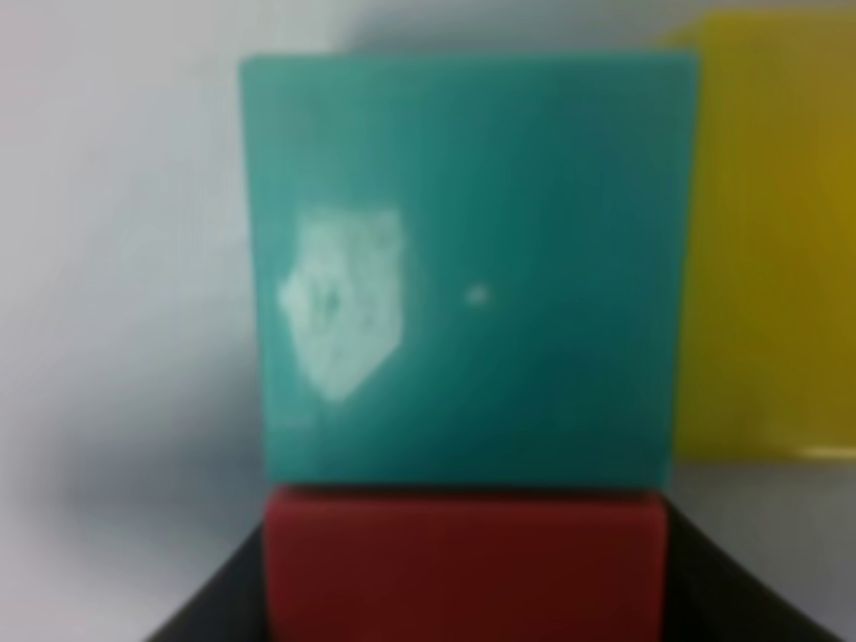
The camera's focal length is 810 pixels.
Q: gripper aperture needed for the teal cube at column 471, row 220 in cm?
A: 4.5
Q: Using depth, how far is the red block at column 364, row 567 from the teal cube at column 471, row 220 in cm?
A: 4.1
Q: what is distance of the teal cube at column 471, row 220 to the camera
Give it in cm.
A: 8.5
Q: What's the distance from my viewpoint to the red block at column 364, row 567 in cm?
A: 9.2
